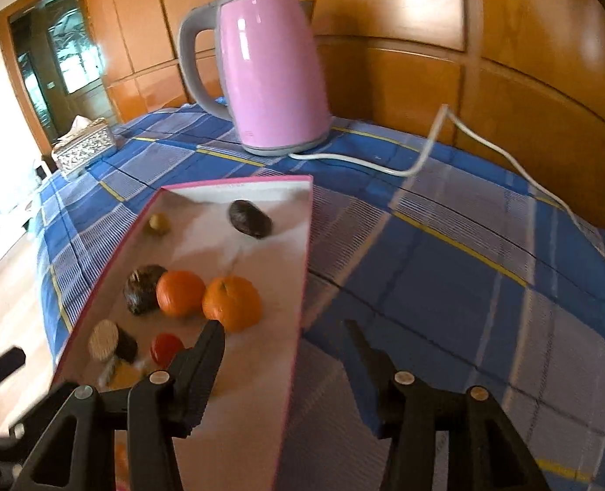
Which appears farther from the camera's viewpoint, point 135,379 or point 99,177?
point 99,177

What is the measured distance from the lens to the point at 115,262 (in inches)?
8.63

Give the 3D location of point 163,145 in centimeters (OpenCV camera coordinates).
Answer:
(-28.8, -21.4, 48.5)

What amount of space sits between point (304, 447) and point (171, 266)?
19.8cm

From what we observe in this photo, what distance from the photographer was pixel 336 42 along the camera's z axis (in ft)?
1.229

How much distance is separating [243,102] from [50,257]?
0.377m

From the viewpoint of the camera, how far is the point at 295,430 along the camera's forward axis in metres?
0.139

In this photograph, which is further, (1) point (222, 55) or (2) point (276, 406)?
(1) point (222, 55)

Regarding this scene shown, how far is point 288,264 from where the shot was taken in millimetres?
228

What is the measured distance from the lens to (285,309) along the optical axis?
19.7cm

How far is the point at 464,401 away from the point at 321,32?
0.530 metres

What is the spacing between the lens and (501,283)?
0.203 metres

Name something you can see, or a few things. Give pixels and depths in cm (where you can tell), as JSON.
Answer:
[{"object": "small dark round fruit", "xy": [250, 219], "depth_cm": 24.3}, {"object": "pink-rimmed tray", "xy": [307, 228]}, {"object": "pink kettle", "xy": [270, 75], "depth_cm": 29.0}]

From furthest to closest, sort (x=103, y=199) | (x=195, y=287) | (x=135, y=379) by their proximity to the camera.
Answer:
(x=103, y=199), (x=195, y=287), (x=135, y=379)

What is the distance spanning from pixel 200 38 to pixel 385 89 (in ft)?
1.668

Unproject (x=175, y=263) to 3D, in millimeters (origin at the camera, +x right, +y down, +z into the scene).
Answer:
(-123, 17, 240)

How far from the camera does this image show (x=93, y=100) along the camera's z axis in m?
2.737

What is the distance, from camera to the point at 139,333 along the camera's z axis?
18.7cm
